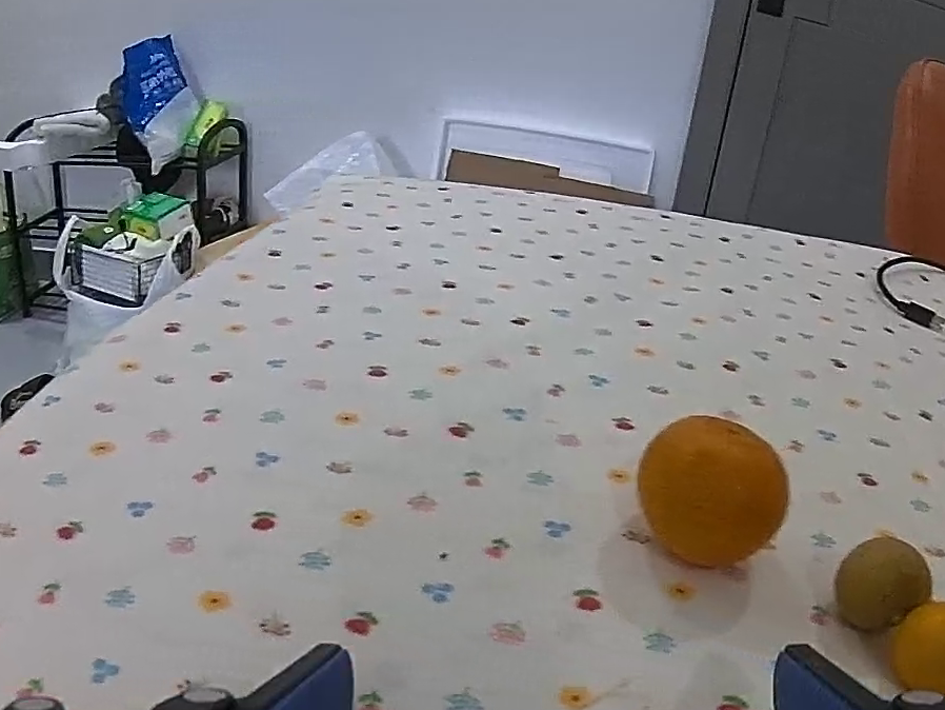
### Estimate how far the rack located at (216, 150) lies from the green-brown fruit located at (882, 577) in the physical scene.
Around 69.1 in

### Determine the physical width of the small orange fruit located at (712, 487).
Around 1.6 in

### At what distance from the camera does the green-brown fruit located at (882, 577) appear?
Around 7.6 in

